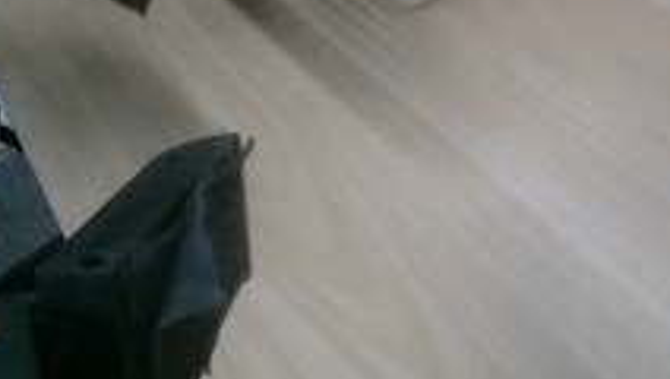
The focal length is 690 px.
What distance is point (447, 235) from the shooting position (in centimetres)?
18.7

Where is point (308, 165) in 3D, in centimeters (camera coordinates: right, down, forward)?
(-0.8, -0.8, 22.0)

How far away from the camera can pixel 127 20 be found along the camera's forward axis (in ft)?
0.983

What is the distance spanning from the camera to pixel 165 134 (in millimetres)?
253

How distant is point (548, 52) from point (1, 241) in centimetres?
115.7

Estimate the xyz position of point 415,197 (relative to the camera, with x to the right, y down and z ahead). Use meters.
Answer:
(0.024, 0.002, 0.198)

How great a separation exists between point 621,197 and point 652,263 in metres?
0.020

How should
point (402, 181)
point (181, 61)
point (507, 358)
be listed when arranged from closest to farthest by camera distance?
point (507, 358)
point (402, 181)
point (181, 61)

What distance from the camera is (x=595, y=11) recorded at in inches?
8.22

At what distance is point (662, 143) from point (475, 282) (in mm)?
63

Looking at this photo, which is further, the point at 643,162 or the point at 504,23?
the point at 504,23

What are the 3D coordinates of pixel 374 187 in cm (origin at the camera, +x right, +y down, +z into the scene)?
(1.2, -0.1, 20.5)

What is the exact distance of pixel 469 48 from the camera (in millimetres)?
220

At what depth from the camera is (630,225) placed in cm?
16.8

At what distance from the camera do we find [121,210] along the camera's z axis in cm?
7.9

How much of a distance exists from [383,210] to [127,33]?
0.156m

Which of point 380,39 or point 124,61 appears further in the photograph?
point 124,61

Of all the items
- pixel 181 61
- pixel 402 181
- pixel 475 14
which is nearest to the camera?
pixel 402 181

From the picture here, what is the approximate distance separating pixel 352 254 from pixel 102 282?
0.132m

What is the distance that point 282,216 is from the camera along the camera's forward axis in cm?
21.3

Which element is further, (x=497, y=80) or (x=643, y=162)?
(x=497, y=80)

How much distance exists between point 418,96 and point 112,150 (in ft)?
0.379

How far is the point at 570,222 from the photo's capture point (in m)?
0.174
